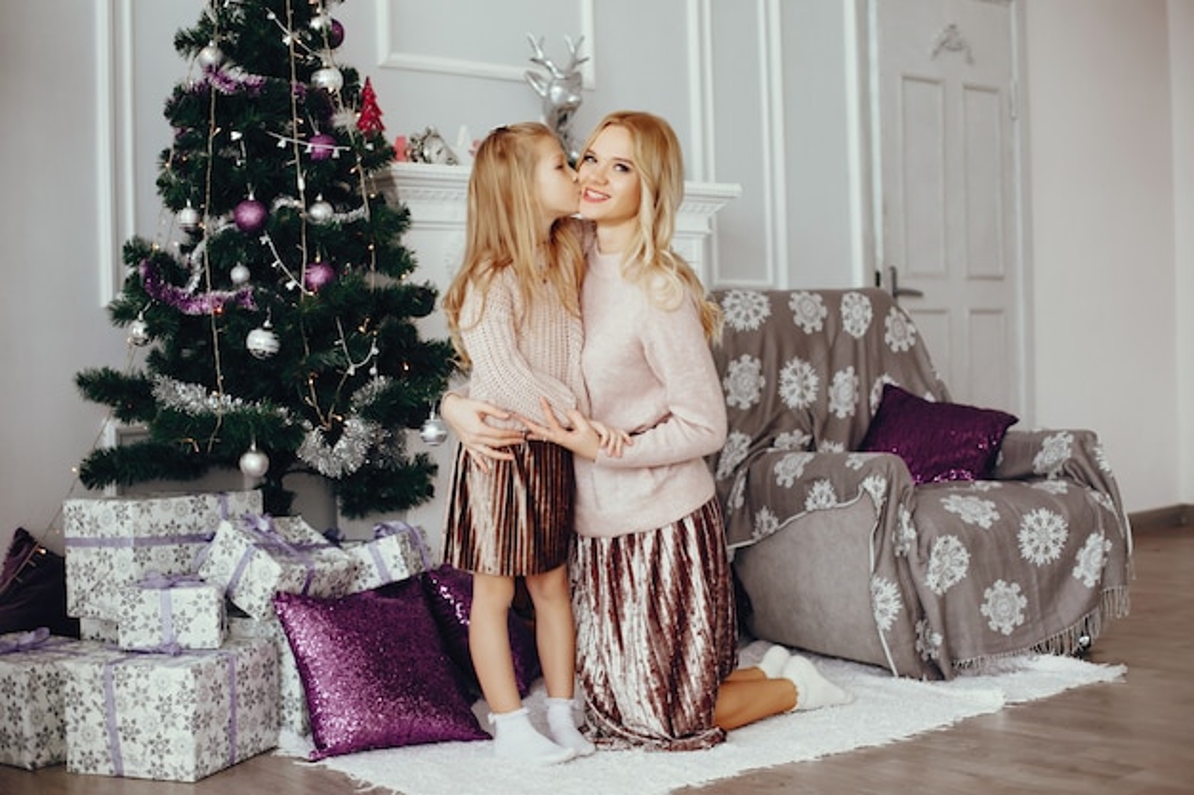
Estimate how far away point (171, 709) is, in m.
2.598
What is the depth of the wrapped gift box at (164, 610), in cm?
270.5
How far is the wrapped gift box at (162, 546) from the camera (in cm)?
287.9
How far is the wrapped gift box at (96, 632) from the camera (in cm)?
291.8
